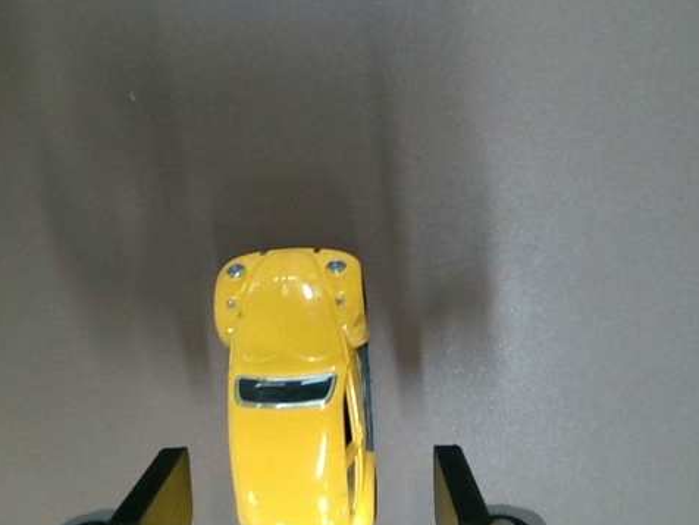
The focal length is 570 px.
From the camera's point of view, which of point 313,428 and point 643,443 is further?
point 643,443

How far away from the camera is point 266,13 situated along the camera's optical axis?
6.86 inches

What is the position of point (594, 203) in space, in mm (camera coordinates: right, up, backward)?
(76, 18, -177)

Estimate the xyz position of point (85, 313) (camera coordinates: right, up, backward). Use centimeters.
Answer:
(-9.1, -1.8, -19.6)

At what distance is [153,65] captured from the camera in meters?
0.18

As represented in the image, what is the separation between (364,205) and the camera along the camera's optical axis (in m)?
0.18

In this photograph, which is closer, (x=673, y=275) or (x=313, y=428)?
(x=313, y=428)

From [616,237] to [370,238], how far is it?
7.7cm

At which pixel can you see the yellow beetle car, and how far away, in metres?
(295,396), 0.146 metres

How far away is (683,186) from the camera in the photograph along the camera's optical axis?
0.17 meters

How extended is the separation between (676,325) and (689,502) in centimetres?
6.1

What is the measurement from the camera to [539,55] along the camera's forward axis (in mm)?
170

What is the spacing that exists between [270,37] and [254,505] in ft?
0.45

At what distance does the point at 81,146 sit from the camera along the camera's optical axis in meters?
0.19

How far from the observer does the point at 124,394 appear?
20.0 cm

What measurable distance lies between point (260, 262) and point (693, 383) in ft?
0.47

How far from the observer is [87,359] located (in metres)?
0.20

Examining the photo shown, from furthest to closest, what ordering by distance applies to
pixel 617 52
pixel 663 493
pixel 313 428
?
1. pixel 663 493
2. pixel 617 52
3. pixel 313 428
